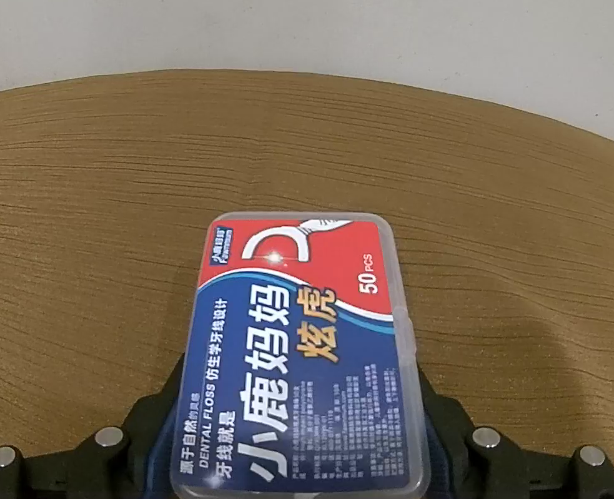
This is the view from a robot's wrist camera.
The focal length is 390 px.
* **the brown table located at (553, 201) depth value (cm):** 21.3
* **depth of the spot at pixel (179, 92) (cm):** 27.2
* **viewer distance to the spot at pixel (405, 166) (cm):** 22.3
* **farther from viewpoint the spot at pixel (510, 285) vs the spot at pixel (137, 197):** spot at pixel (137, 197)
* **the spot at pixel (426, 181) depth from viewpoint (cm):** 21.5
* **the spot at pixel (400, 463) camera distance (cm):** 7.4
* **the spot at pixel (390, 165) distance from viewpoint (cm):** 22.2
